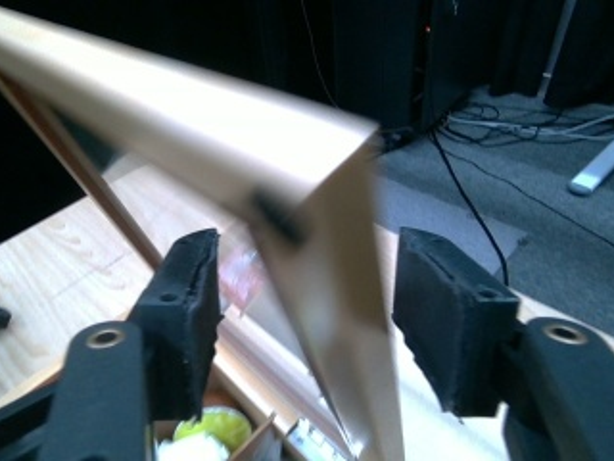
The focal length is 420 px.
Point (386,112) is how far from the camera? Roughly is fine. Reply in plain English. Depth: 1.7 m.
Find which of point (43,342) and point (106,260) lies farther from the camera. Reply in plain English. Probably point (106,260).
Which one is farther, camera-wise: point (591,83) or point (457,360)? Reply in plain English. My answer is point (591,83).
How much distance separates the camera from point (507,24)? Roughly is fine. Reply in plain English. Depth: 1.8 m.
So how far is point (106,260) from point (547,110)? Roughly is fine. Reply in plain English. approx 2.0 m
From this vantage point, how far off is point (547,110)? Roughly is fine. Reply in plain English. I'd say 1.9 m.
